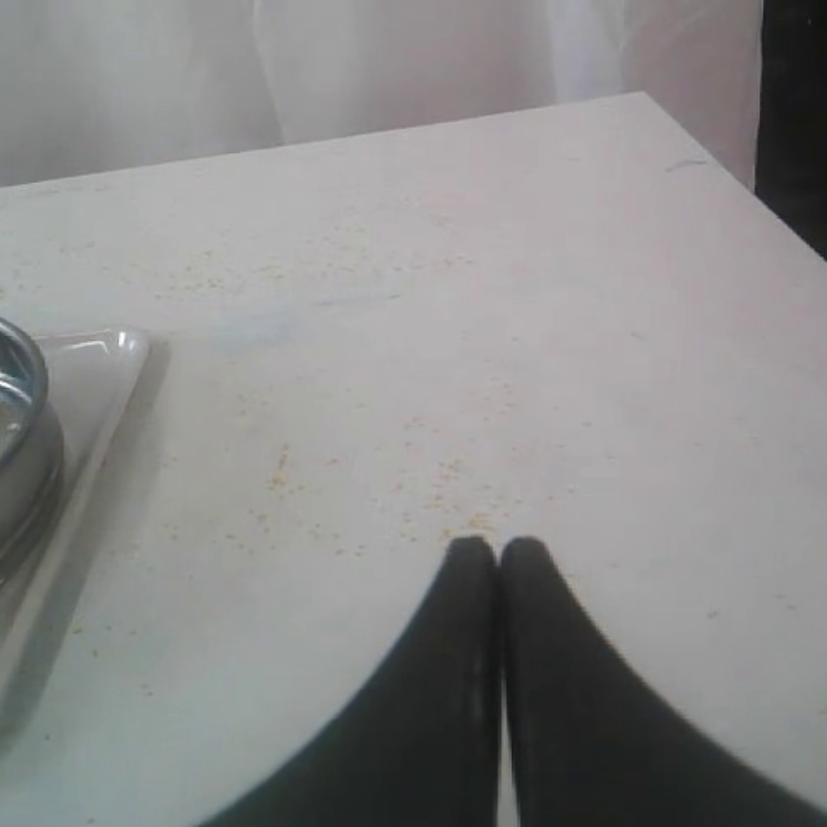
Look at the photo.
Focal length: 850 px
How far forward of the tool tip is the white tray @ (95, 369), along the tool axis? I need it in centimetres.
32.1
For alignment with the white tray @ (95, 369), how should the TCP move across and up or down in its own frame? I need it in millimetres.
200 left; 77 down
